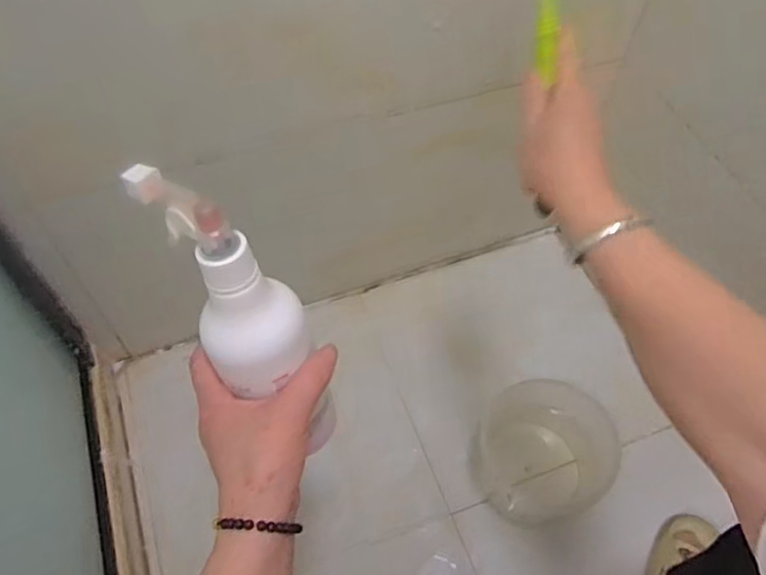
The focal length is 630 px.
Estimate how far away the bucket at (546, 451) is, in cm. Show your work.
Edge pixels: (473, 451), (621, 451)
Physical size ≈ 20.2 cm
Size in the image = 621 - 473 = 148 px
Depth = focal length * physical size / size in the image = 630 * 20.2 / 148 = 86.0 cm
